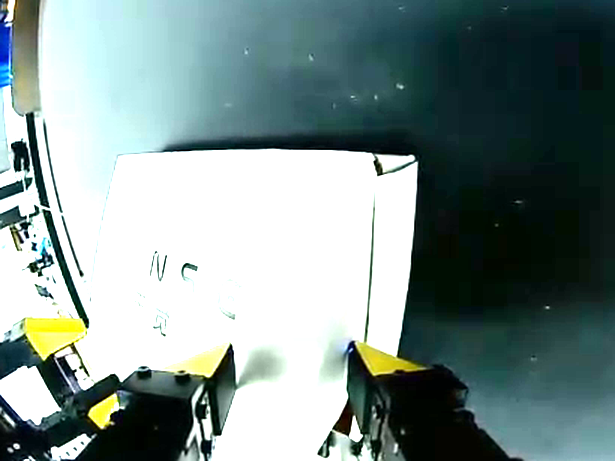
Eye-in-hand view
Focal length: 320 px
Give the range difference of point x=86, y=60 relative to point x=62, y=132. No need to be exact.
-5 inches, approximately.
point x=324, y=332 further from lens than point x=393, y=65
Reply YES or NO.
NO.
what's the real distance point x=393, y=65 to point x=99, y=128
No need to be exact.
roughly 13 inches
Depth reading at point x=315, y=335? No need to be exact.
Approximately 4 inches.
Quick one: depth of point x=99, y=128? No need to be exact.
I'd estimate 12 inches.
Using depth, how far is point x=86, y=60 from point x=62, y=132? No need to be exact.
Around 8 inches.
